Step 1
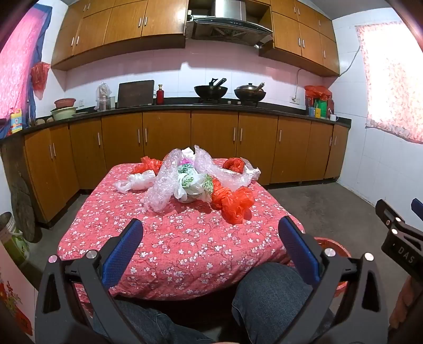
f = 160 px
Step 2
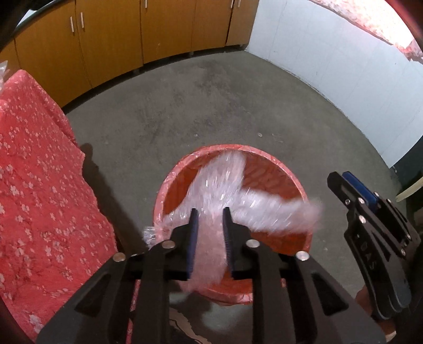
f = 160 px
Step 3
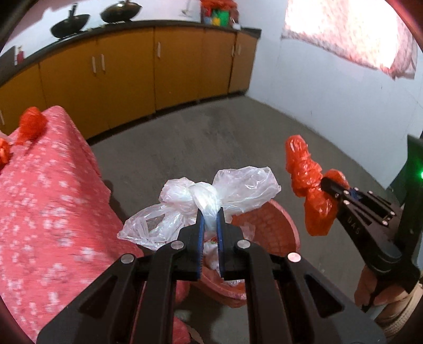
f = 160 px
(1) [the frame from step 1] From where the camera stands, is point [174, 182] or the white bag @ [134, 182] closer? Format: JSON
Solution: {"value": "point [174, 182]"}
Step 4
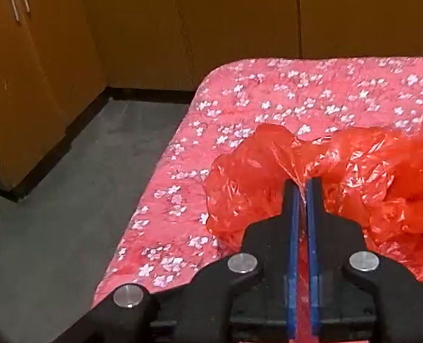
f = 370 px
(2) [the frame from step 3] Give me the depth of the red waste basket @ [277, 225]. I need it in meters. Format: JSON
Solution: {"value_m": 0.41}
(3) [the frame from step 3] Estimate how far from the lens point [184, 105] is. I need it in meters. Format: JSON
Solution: {"value_m": 1.41}
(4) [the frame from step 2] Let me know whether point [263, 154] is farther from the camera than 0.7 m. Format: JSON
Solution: {"value": false}
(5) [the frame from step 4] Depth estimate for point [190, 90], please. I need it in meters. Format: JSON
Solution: {"value_m": 1.26}
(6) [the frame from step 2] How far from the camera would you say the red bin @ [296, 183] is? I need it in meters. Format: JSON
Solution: {"value_m": 0.29}
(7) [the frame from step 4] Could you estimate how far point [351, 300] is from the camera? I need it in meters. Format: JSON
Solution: {"value_m": 0.07}
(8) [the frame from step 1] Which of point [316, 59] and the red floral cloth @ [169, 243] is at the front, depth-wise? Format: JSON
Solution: {"value": "red floral cloth @ [169, 243]"}
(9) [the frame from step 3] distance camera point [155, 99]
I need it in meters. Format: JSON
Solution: {"value_m": 1.10}
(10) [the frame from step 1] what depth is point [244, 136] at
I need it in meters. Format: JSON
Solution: {"value_m": 1.34}
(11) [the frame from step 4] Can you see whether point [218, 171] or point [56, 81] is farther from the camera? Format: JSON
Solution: {"value": "point [56, 81]"}
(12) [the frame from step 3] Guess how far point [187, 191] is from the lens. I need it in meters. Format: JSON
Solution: {"value_m": 0.12}
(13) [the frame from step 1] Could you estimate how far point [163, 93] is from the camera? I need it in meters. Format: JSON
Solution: {"value_m": 1.55}
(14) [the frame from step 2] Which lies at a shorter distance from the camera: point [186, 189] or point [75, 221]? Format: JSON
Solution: {"value": "point [75, 221]"}
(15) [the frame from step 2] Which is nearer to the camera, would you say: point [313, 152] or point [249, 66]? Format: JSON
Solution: {"value": "point [313, 152]"}
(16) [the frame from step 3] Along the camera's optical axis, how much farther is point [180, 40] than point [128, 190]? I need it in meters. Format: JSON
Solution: {"value_m": 0.15}
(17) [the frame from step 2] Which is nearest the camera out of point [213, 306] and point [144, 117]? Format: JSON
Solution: {"value": "point [213, 306]"}
